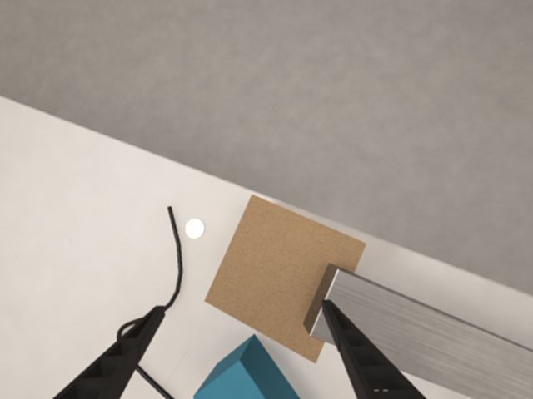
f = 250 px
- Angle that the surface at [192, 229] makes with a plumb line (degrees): 90 deg
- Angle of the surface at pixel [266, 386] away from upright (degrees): 0 deg
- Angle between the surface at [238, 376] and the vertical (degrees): 90 deg
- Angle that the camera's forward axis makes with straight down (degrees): 13 deg
